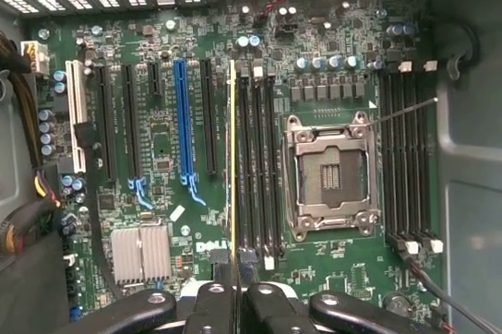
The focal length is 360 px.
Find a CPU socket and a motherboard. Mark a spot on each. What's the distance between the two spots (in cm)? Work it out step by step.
CPU socket: pixel (328, 159), depth ≈ 29.6 cm
Motherboard: pixel (162, 80), depth ≈ 29.3 cm
Offset in the image plane ≈ 14.9 cm
Depth offset = 29.6 - 29.3 = 0.3 cm
Total distance = sqrt(offset in the image plane^2 + depth offset^2) = sqrt(14.9^2 + 0.3^2) = 14.9 cm
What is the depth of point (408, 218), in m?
0.301
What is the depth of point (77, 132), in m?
0.268
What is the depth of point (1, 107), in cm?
25.1
